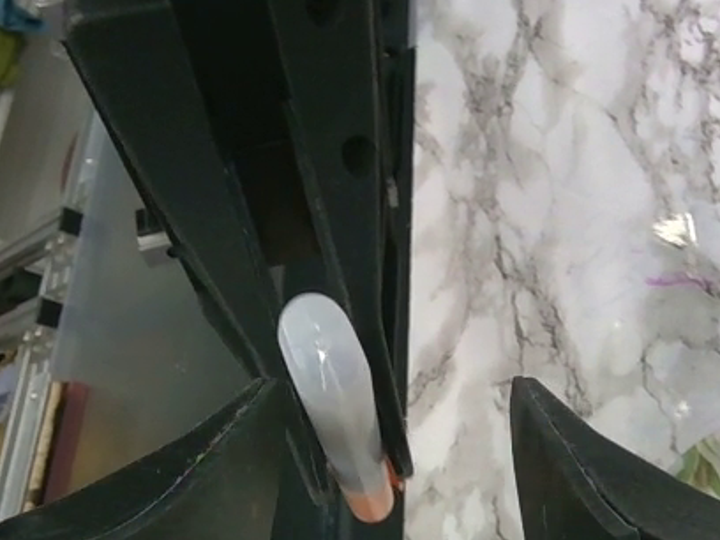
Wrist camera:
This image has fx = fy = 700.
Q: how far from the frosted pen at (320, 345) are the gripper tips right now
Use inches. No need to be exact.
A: 1 inch, roughly.
